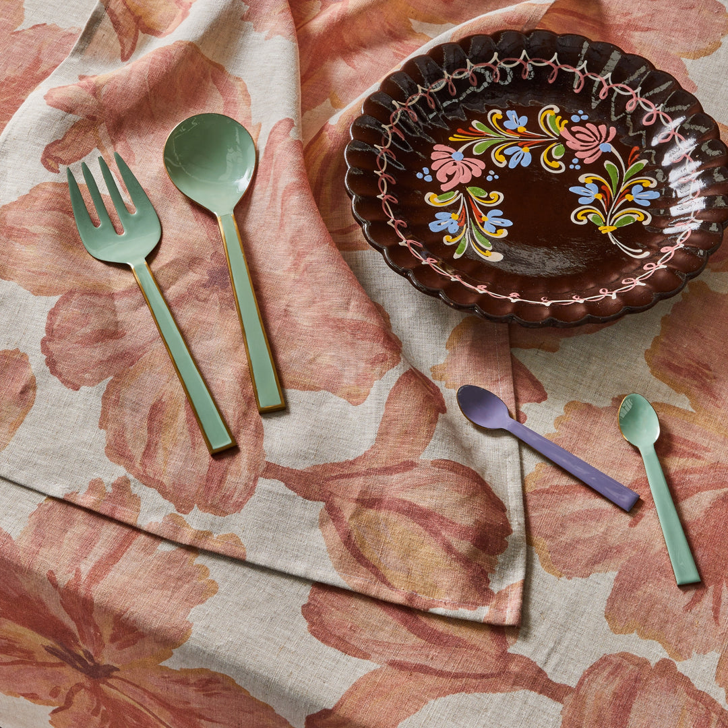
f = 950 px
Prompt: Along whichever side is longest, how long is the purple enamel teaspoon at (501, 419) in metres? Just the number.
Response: 0.152

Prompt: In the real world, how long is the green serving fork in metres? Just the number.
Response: 0.247

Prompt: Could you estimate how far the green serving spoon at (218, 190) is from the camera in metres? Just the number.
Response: 0.776

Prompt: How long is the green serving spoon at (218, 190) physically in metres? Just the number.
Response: 0.248

